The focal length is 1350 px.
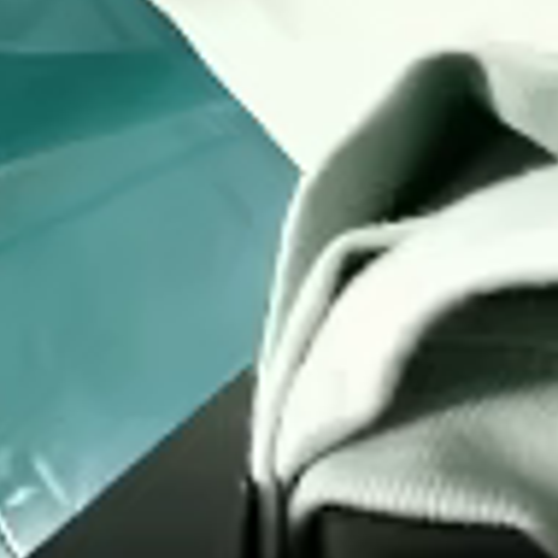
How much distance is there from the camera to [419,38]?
16.68 inches

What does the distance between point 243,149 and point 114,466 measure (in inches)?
5.58

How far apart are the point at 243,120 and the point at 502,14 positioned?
11.0 cm

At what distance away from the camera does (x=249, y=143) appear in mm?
479

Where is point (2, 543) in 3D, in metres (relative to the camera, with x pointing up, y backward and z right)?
(-0.113, -0.576, -0.118)

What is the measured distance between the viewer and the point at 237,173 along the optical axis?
0.483m

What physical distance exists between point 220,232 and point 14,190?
105mm

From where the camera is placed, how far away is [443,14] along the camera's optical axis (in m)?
0.418

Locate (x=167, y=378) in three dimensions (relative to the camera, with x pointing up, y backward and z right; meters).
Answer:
(-0.038, -0.510, -0.042)

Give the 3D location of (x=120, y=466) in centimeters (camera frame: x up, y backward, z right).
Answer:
(-7.4, -53.2, -6.3)

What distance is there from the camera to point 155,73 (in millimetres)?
498

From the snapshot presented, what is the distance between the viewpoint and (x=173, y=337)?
50.6 centimetres

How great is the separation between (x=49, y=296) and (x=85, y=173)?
0.054 meters

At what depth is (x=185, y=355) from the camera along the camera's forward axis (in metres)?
0.504

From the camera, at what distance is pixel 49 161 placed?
1.749 ft

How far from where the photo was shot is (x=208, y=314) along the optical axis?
49.6 centimetres
